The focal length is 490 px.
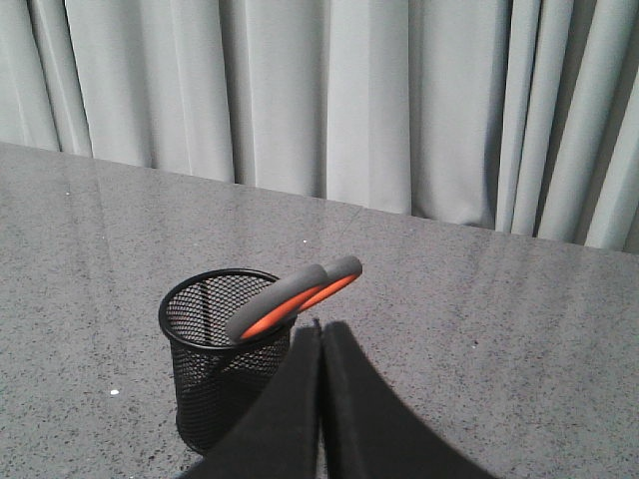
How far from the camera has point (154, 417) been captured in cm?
35.4

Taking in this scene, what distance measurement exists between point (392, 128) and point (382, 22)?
132 mm

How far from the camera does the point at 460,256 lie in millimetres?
587

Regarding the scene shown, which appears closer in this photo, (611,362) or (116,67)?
(611,362)

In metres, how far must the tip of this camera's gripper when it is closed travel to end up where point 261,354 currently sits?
0.19

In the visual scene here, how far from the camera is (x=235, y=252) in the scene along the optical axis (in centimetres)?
57.9

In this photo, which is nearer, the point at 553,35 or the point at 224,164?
the point at 553,35

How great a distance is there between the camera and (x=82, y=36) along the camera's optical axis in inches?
29.17

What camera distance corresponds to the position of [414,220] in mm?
678

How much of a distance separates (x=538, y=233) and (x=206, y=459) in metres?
0.69

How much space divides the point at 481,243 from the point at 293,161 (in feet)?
0.98

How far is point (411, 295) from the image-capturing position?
510mm

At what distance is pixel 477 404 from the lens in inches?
14.90

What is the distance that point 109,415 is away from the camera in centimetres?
35.4

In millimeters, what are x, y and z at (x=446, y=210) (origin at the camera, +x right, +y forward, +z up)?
(183, 726, 29)

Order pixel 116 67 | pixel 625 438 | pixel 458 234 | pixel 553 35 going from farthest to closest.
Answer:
pixel 116 67 > pixel 458 234 > pixel 553 35 > pixel 625 438

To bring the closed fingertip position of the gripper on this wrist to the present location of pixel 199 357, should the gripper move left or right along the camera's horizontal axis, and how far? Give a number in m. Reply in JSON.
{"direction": "left", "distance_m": 0.074}

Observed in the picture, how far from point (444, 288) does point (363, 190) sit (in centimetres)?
23.3

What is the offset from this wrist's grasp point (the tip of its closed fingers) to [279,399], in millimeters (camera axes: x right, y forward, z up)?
(-8, -37, 4)

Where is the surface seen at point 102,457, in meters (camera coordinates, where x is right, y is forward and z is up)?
(-0.145, 0.323, -0.149)

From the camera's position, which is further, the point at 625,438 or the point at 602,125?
the point at 602,125

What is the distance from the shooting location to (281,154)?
733 mm

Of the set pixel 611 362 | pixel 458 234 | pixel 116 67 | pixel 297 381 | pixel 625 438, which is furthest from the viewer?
pixel 116 67

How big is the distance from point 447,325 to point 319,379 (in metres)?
0.40

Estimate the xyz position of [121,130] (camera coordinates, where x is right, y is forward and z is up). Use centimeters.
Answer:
(-32.8, 79.9, 16.1)

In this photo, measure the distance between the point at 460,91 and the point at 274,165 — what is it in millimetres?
287

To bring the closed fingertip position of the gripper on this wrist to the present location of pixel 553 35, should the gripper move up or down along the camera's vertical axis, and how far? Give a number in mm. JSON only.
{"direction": "up", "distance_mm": 251}
